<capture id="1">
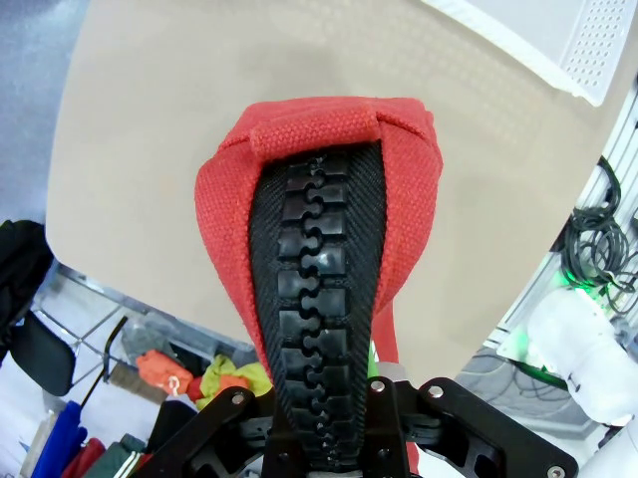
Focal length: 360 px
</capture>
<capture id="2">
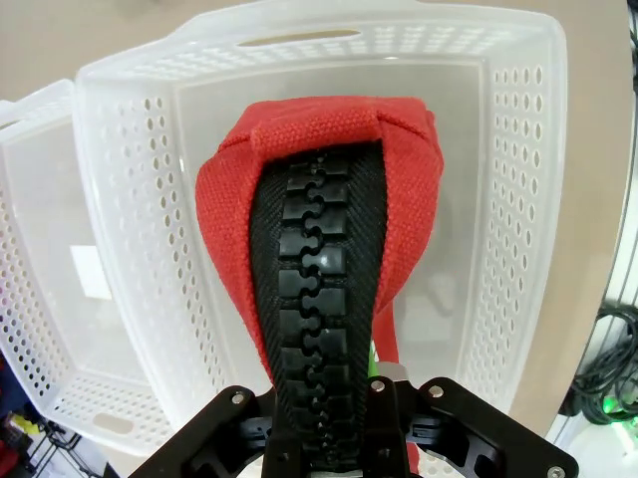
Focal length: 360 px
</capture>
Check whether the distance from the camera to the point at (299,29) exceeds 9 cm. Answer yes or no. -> Yes.
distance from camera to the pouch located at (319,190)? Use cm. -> 7.2 cm.
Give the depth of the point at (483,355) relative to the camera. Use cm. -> 20.7 cm.
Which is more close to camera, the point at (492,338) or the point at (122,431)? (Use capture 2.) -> The point at (492,338).
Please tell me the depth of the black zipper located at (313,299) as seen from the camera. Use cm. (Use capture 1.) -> 6.8 cm.
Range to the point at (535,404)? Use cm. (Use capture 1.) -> 172.3 cm.
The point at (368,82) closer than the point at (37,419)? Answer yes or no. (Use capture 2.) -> Yes.
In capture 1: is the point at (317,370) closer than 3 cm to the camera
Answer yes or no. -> No.
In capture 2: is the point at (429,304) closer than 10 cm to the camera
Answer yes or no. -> No.
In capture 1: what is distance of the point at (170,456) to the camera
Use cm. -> 7.9 cm.
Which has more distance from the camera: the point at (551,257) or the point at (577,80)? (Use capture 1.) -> The point at (551,257).
